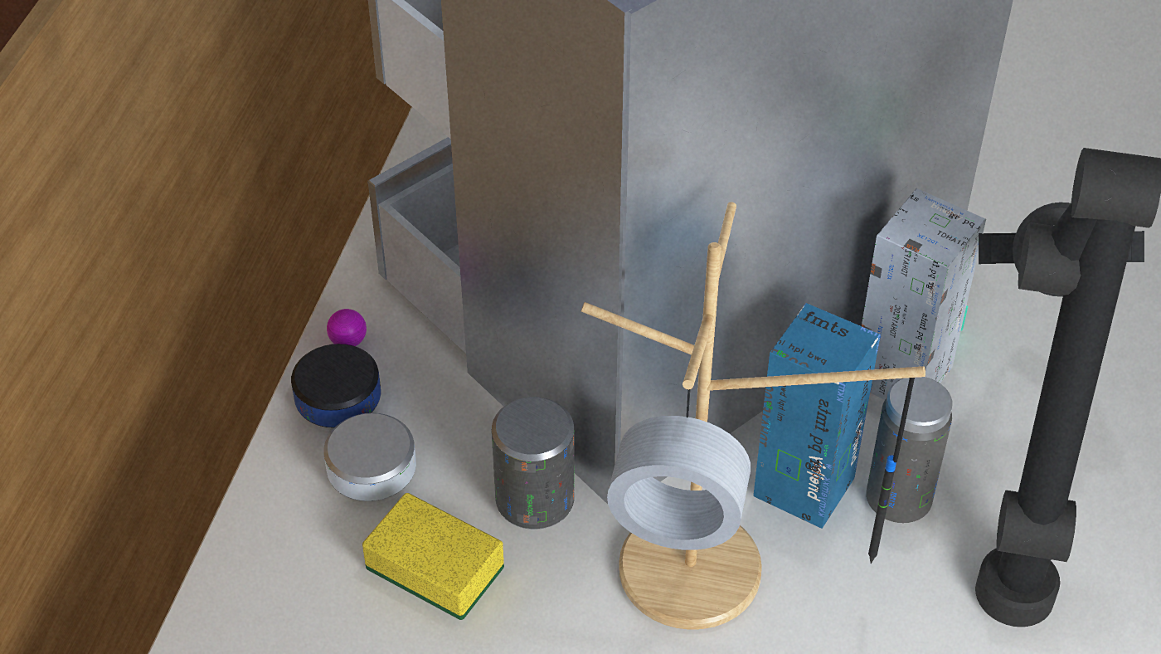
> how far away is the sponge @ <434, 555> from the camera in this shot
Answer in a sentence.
The photo places the sponge @ <434, 555> at a depth of 1.62 meters.
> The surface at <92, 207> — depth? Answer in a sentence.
The distance between the camera and the surface at <92, 207> comes out to 1.69 meters.
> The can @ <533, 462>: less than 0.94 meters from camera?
No
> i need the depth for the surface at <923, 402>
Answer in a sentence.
The camera is separated from the surface at <923, 402> by 1.59 meters.
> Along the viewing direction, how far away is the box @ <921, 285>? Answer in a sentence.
The depth of the box @ <921, 285> is 1.66 meters.
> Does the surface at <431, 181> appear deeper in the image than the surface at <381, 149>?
No
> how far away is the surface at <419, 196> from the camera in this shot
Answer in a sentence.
The z-distance from the camera to the surface at <419, 196> is 1.83 meters.
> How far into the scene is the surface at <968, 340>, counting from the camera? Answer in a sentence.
As far as I can tell, the surface at <968, 340> is 1.84 meters from the camera.
